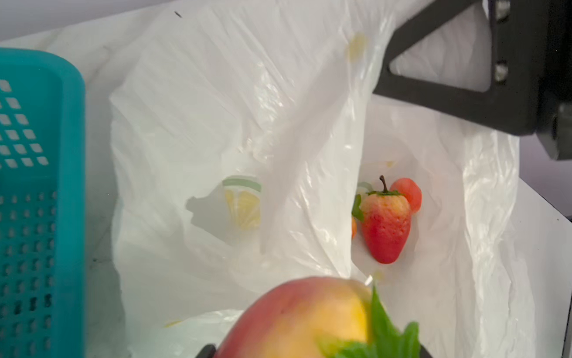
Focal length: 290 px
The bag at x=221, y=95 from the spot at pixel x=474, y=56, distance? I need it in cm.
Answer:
Around 12.7 cm
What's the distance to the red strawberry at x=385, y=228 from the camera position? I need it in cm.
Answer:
Around 30.2 cm
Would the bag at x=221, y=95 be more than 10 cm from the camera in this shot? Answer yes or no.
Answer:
Yes
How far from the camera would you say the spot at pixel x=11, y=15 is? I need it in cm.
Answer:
Around 38.0 cm
